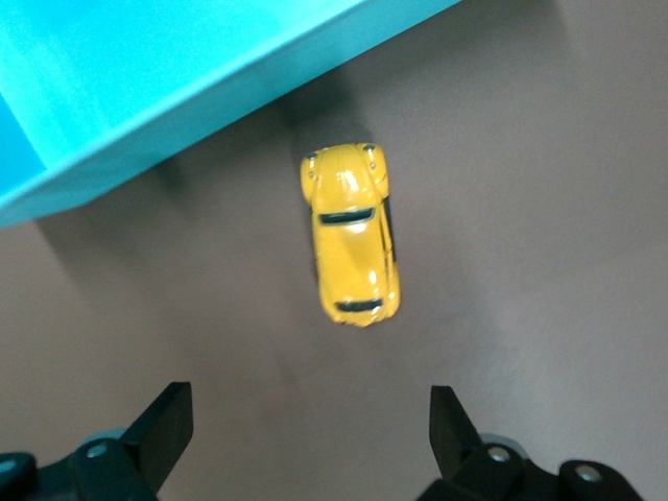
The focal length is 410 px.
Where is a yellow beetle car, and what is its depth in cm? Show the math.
Position in the image: (344, 176)
Opposite edges: (338, 145), (368, 323)
Size in pixels = √((368 − 338)² + (323 − 145)²) = 181 px
Physical size ≈ 10.2 cm
Distance from the camera = focal length × physical size / size in pixels = 410 × 10.2 / 181 = 23.1 cm
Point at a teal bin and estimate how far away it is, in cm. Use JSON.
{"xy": [112, 84], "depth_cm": 23.8}
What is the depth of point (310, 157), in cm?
22.5
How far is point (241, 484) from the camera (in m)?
0.298
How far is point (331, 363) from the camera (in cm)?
26.8
